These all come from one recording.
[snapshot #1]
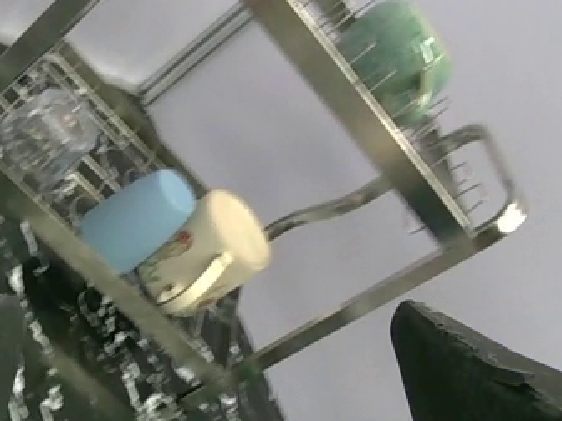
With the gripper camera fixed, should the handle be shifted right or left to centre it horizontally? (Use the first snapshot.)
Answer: right
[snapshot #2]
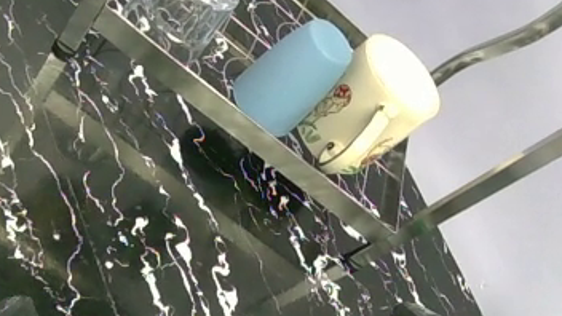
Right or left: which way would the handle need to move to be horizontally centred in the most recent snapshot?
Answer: left
